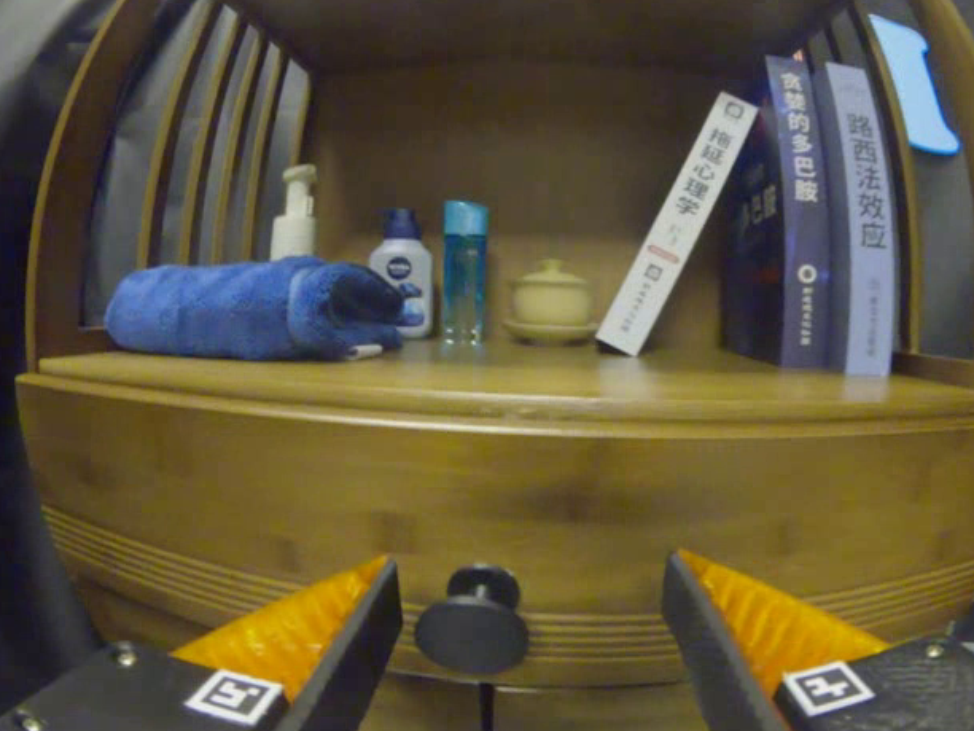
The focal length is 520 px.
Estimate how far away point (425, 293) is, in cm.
47.1
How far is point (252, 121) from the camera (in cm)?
38.7
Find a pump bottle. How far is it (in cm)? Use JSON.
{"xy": [295, 214], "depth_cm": 42.9}
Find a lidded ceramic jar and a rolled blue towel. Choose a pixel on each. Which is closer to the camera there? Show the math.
Lidded ceramic jar: pixel (551, 300), depth ≈ 42.7 cm
Rolled blue towel: pixel (245, 309), depth ≈ 24.4 cm
Depths: 24.4 < 42.7
Closer: rolled blue towel
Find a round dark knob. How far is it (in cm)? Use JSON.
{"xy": [473, 621], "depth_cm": 15.2}
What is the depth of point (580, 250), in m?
0.524
